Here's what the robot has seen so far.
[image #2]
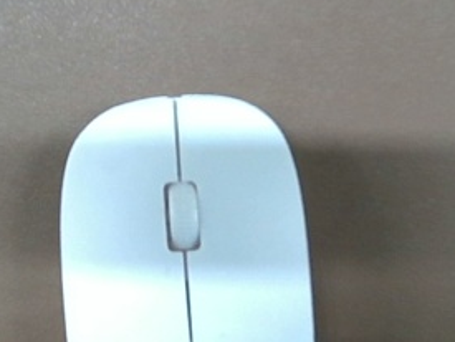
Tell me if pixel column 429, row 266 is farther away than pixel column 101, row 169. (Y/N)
Y
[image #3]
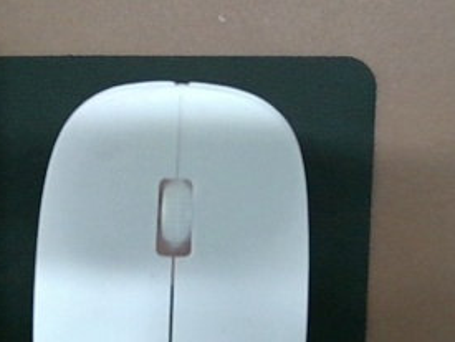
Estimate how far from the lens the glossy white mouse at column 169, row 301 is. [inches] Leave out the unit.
5.6
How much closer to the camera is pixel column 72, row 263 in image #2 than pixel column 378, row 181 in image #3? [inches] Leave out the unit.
3.1
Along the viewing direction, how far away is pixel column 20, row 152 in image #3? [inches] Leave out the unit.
9.1
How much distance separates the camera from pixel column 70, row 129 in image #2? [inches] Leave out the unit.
6.5
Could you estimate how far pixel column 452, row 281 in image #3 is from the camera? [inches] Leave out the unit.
9.3
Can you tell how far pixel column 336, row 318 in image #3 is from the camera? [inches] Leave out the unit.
9.3
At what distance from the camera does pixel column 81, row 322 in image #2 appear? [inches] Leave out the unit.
6.0
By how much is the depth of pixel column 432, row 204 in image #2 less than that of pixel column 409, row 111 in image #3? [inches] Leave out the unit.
2.1
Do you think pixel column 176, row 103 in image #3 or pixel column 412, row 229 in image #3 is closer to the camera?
pixel column 176, row 103 in image #3
